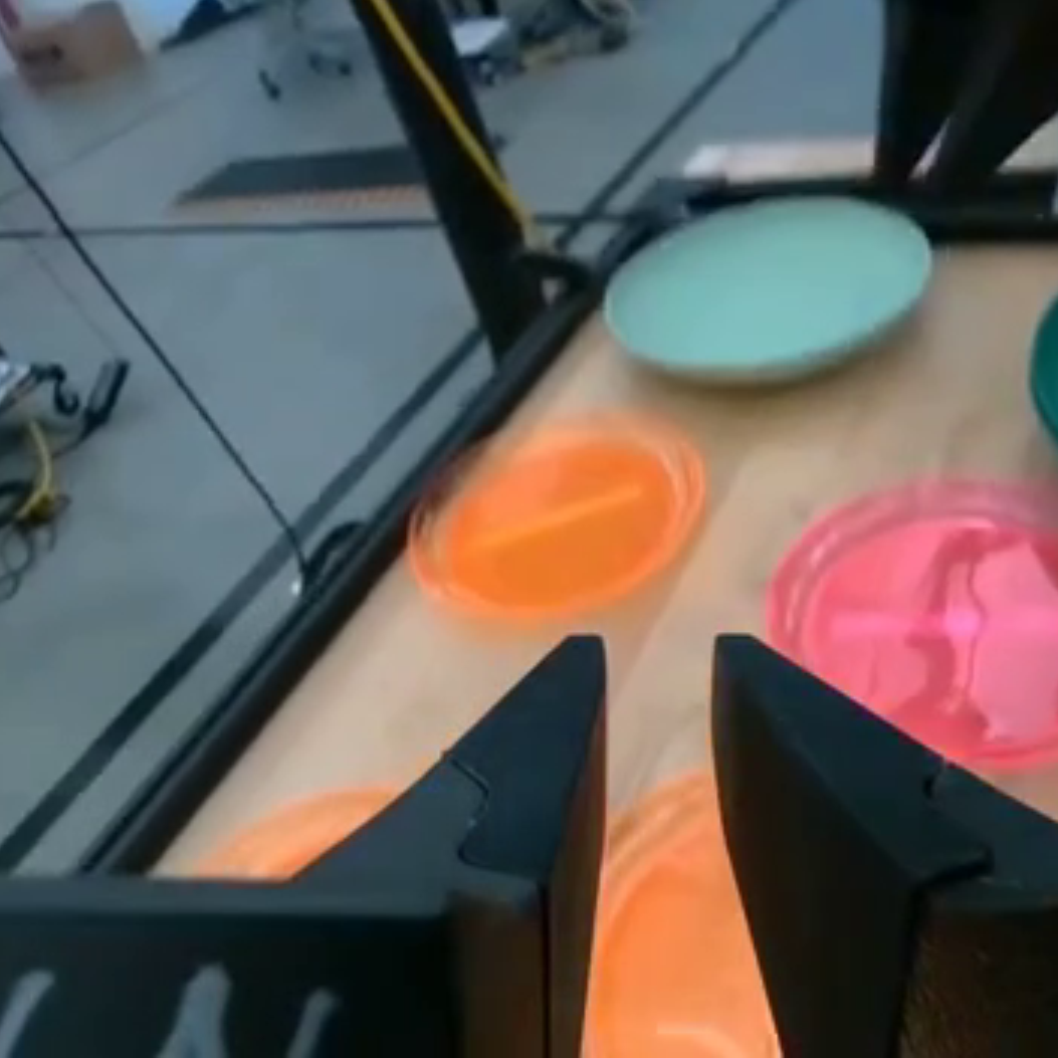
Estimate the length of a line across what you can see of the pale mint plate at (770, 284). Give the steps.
True size: about 19.8 cm
Edge pixels: (603, 306), (933, 276)
Size in pixels = sqrt((933 - 603)^2 + (306 - 276)^2) = 331 px
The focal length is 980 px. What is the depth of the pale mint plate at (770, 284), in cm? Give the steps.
Depth = focal length * true size / size in pixels = 980 * 19.8 / 331 = 58.6 cm
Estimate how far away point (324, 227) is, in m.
3.547
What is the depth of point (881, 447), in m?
0.507
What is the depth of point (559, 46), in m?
4.468
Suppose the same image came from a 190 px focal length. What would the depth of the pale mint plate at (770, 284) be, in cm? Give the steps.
Depth = focal length * true size / size in pixels = 190 * 19.8 / 331 = 11.4 cm
